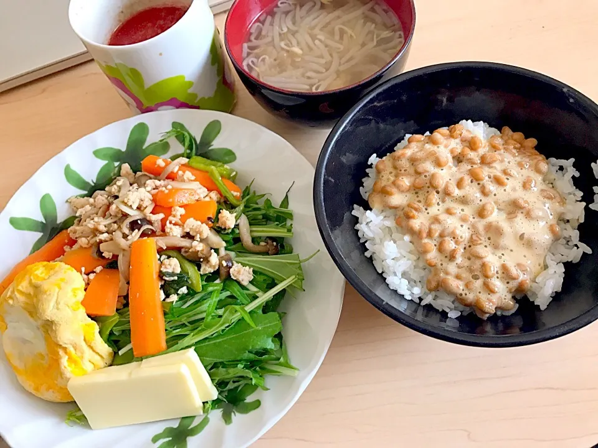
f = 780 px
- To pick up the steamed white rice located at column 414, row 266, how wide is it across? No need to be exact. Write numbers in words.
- thirteen centimetres
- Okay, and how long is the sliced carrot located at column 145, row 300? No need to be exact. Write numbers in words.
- six centimetres
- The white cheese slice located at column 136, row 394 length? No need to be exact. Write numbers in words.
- six centimetres
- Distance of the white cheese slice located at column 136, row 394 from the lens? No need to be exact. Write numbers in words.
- forty centimetres
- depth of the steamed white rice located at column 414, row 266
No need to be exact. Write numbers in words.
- forty-two centimetres
